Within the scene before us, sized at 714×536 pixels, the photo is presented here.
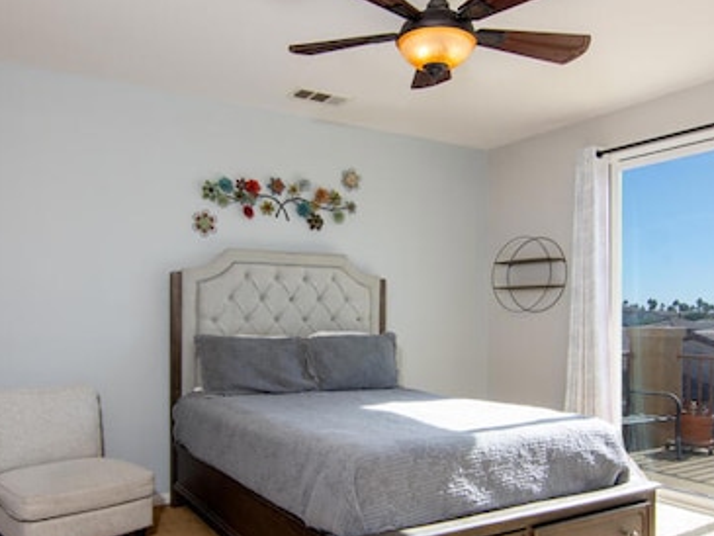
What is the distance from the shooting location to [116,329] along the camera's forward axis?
3967 mm

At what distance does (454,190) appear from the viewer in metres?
5.58

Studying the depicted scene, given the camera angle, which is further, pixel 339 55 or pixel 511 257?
pixel 511 257

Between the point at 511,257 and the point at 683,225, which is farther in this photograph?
the point at 511,257

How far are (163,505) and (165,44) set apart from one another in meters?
2.77

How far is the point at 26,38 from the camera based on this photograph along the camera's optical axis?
343cm

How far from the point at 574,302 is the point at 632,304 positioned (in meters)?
0.40

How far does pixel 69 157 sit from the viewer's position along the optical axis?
3.90 m

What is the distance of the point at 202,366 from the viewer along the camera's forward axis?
3.86 metres

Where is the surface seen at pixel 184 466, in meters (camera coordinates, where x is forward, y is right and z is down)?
(3.80, -1.06, 1.22)

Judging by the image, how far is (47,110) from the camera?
12.6 feet

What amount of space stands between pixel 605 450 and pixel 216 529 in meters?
2.00

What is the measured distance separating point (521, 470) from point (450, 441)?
349 mm

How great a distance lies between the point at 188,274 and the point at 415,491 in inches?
92.4

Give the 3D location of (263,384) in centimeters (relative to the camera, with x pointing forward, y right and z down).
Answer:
(379, -57, 71)

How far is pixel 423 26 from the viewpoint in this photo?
2441 mm

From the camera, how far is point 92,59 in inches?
147

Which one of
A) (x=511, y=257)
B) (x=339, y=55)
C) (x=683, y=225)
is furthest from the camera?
(x=511, y=257)

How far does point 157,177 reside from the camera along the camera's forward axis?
165 inches

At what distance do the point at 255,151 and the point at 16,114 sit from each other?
152 cm

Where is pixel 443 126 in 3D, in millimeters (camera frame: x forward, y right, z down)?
(5089, 657, -1085)

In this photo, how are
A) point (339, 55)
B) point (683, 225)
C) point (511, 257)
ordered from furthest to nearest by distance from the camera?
point (511, 257) → point (683, 225) → point (339, 55)
